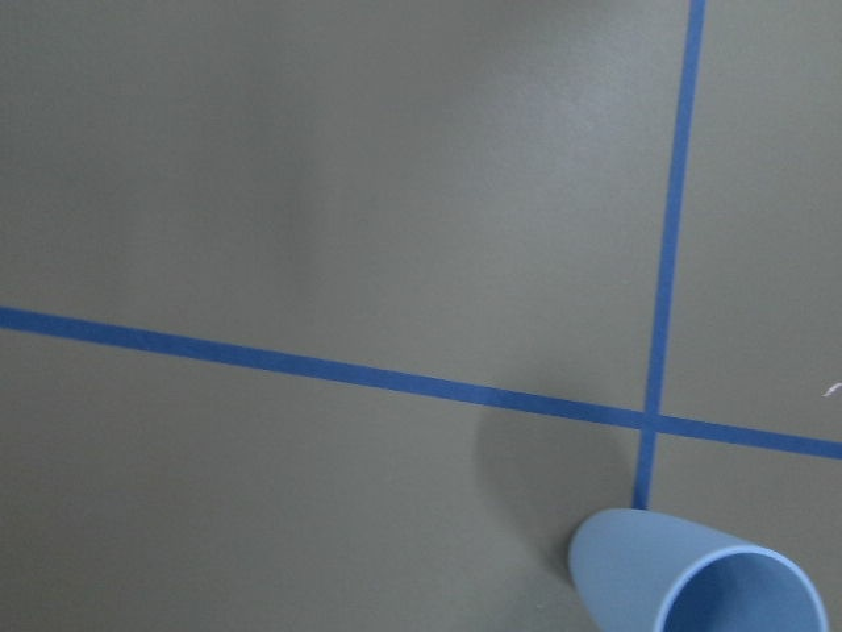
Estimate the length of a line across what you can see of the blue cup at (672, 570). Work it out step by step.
Actual size ≈ 10.8 cm
Endpoints: (571, 570), (801, 570)
Size in the image = 801 - 571 = 230 px
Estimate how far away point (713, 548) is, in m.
0.24
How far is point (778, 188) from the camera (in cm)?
37.1
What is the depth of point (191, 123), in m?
0.31
